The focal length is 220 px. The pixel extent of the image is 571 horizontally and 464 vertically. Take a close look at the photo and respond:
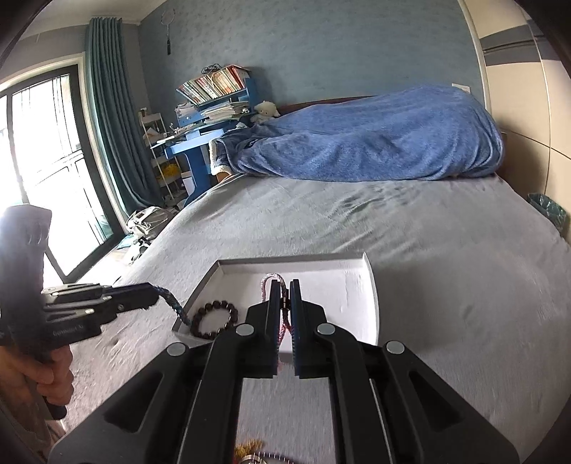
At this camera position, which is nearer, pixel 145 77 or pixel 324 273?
pixel 324 273

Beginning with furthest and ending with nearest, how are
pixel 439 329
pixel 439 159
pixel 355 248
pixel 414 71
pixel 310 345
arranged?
pixel 414 71
pixel 439 159
pixel 355 248
pixel 439 329
pixel 310 345

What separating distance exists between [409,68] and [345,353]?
6.103ft

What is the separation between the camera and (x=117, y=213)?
1.680 m

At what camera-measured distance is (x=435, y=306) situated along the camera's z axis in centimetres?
26.2

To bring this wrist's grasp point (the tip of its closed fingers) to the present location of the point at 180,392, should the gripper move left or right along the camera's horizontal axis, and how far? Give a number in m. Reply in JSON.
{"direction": "left", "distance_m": 0.032}

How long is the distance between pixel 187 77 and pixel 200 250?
198.4cm

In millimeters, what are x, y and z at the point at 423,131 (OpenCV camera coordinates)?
(567, -419, 685)

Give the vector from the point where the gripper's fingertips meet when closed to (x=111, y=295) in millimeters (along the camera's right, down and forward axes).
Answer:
(-142, 14, 5)

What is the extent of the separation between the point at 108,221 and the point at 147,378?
2304 millimetres

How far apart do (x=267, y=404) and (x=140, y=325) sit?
0.986 ft

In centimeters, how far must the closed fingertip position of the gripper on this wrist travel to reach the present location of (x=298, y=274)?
27.5

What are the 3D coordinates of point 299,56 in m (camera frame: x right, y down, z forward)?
(0.126, -1.373, 1.283)

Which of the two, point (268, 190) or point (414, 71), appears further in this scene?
point (414, 71)

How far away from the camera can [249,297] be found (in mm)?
377

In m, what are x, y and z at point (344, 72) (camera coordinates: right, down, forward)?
(0.459, -1.203, 1.265)

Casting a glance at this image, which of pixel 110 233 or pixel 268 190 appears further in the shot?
pixel 110 233

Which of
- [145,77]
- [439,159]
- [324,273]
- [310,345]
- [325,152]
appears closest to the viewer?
[310,345]

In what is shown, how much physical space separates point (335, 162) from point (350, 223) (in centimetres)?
43.4

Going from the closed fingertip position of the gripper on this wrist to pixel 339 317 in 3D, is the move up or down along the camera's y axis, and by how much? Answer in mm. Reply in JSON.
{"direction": "down", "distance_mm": 84}

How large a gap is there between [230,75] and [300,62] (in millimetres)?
547

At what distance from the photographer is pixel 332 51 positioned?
1.191 metres

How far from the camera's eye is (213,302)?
360 mm

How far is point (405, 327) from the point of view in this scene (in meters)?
0.253

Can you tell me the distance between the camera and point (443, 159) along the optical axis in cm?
62.2

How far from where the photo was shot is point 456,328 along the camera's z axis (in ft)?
0.708

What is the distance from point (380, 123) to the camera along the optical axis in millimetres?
825
